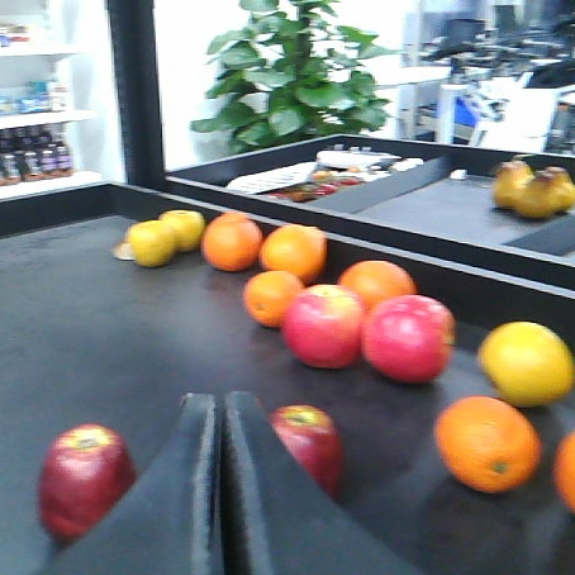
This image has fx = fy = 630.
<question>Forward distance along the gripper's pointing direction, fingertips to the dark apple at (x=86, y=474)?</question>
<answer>25.6 cm</answer>
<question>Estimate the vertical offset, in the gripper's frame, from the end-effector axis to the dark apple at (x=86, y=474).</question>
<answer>down 20.6 cm</answer>
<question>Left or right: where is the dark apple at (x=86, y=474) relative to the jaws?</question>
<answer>left</answer>
